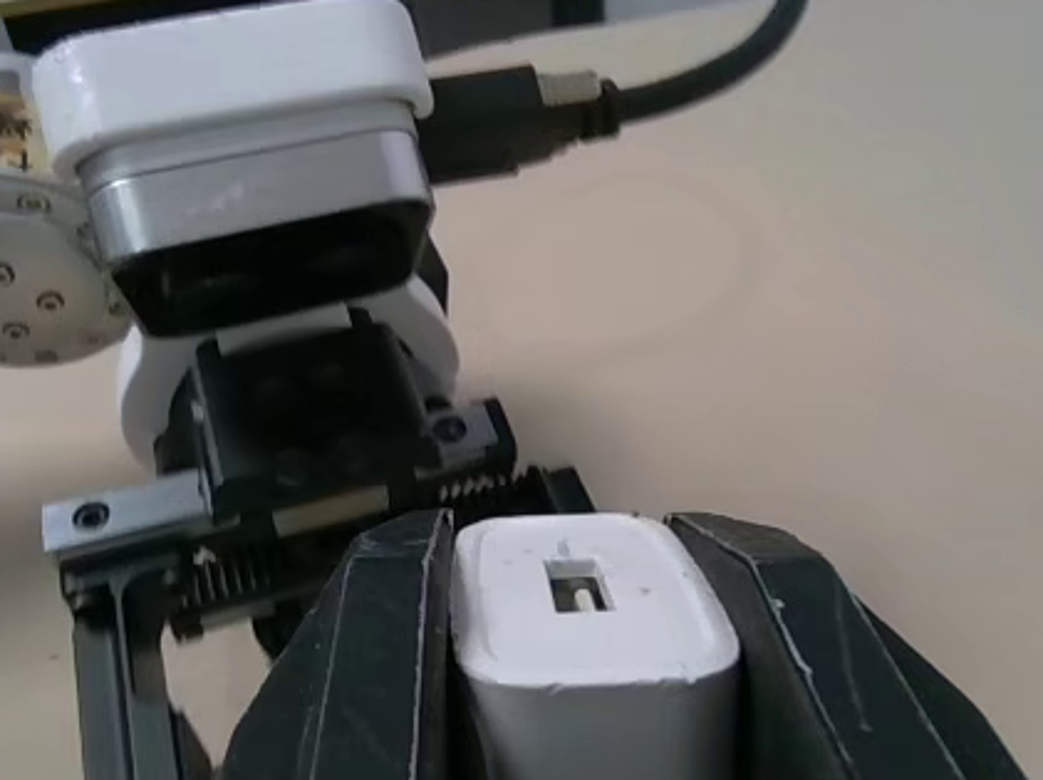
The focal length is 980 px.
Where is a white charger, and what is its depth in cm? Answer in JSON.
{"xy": [595, 704], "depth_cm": 6.9}
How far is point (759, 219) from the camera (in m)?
0.380
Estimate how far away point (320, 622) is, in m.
0.073
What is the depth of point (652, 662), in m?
0.071
